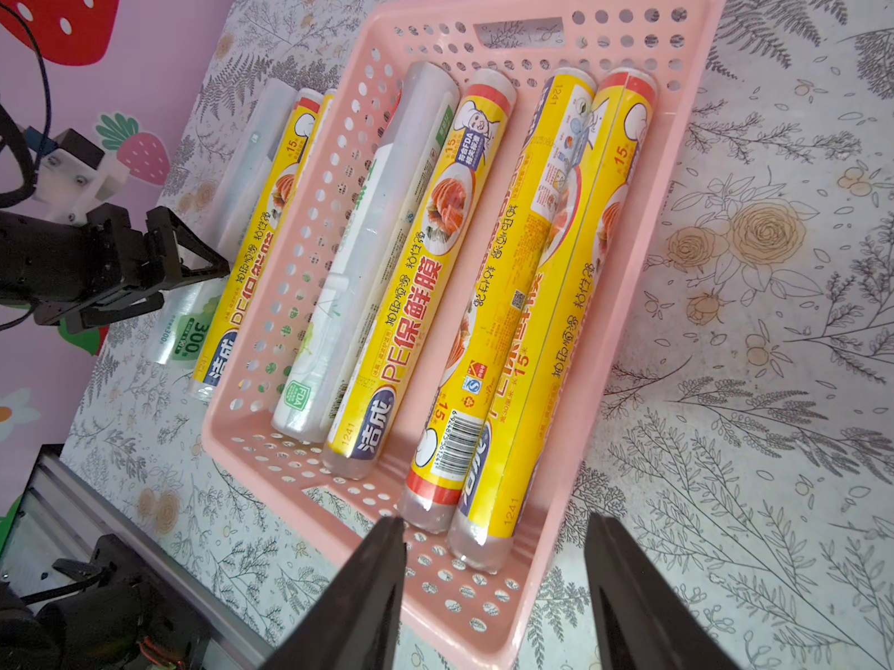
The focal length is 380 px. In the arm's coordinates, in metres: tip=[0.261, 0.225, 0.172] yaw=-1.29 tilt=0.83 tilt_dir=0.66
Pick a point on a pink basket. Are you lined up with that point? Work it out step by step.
Pink basket: pixel (470, 610)
Spot straight below the gripper: (561, 504)
Offset right in the picture ≈ -0.052 m
Offset up in the picture ≈ -0.051 m
Picture right, in the arm's axes = (cos(yaw), sin(yaw)) = (cos(-1.29), sin(-1.29)) = (0.277, -0.961)
Picture up, in the arm's axes = (-sin(yaw), cos(yaw)) = (0.961, 0.277)
Move = offset right × picture right + offset up × picture up = -0.052 × (0.277, -0.961) + (-0.051) × (0.961, 0.277) = (-0.063, 0.036) m
Goal = tip + move = (0.261, 0.225) + (-0.063, 0.036) = (0.198, 0.261) m
Length of the move = √((-0.063)² + 0.036²) = 0.073 m
Lined up (within 0.02 m)? 0.073 ≥ 0.02, so no
